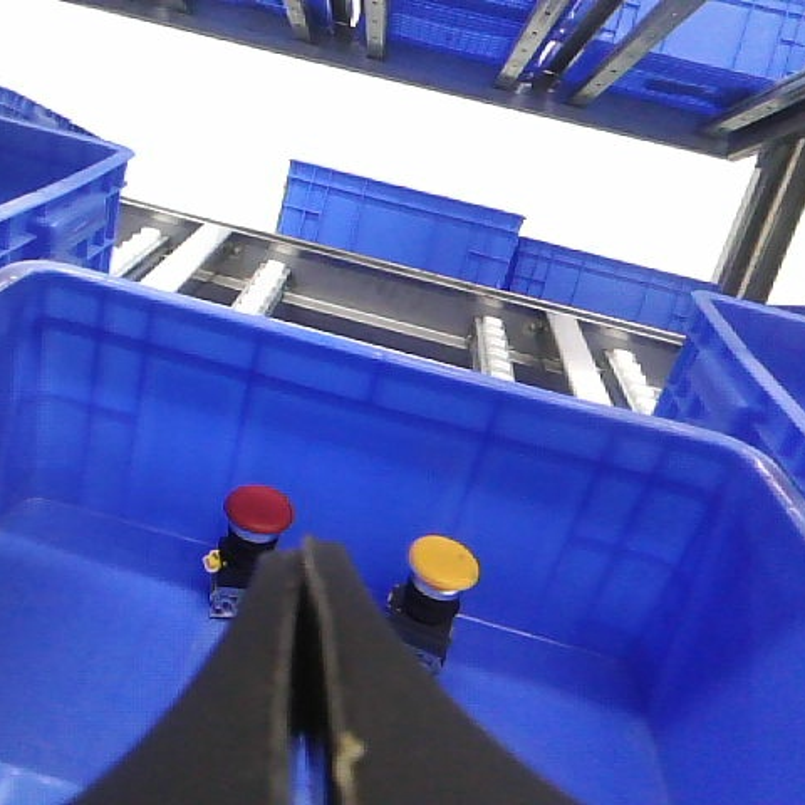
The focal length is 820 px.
From the camera's view, would pushing the dark red domed button near 255,507 on its left side make it slide toward the yellow-orange button near 438,560? yes
Asked which side of the dark red domed button near 255,507 the yellow-orange button near 438,560 is on, which answer would be the truth, right or left? right
